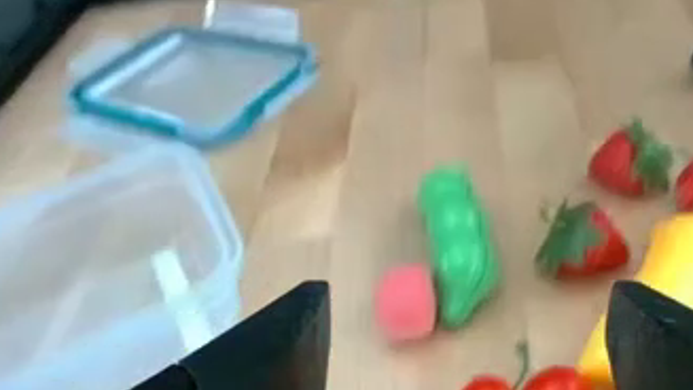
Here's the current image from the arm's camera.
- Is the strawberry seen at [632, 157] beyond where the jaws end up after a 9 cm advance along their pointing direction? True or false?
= true
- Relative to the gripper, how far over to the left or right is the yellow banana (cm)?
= 9.6 right
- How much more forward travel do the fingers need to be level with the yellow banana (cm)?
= 14.5
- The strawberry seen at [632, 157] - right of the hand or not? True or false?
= true
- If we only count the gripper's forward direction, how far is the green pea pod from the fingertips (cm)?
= 17.7
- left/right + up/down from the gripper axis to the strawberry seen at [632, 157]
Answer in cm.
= 9.7 right and 4.2 down
